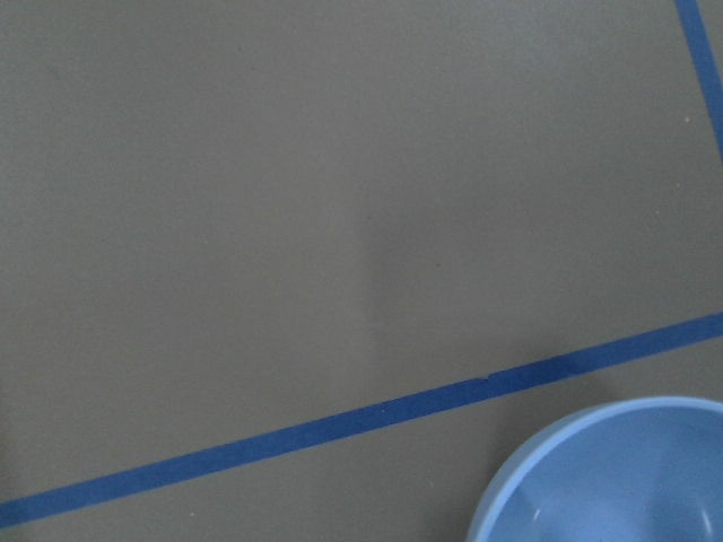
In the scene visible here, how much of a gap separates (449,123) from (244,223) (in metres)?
0.10

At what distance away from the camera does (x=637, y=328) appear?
22.5 centimetres

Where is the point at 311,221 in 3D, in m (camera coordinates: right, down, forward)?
(-0.021, -0.022, 0.222)

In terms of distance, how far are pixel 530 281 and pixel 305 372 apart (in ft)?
0.34

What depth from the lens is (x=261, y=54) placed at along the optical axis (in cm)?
22.5

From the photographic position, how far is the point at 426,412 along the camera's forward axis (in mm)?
219

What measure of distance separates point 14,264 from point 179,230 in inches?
2.71

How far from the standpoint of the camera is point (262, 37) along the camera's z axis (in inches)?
8.89

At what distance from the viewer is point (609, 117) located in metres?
0.23

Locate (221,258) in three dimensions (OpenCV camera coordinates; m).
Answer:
(-0.059, -0.006, 0.220)

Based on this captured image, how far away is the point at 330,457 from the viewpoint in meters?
0.22

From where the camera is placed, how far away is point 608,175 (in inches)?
9.01

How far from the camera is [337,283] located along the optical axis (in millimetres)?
221

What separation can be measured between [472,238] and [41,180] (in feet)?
0.60

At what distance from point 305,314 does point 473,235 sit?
7.9 cm

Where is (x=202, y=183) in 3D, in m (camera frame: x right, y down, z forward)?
(-0.067, -0.038, 0.221)

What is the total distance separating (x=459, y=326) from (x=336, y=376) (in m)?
0.06

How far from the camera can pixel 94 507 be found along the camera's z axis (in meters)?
0.21
